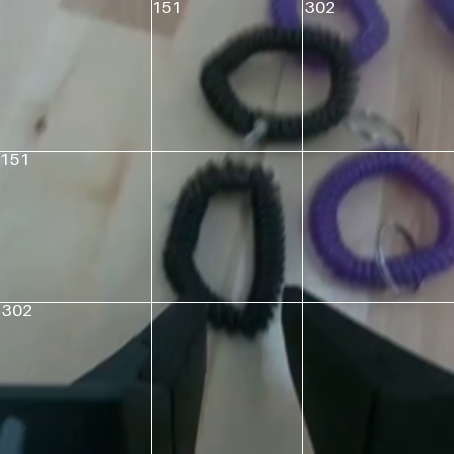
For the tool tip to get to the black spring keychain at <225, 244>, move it 0.00 m left, 0.00 m up and 0.03 m forward.
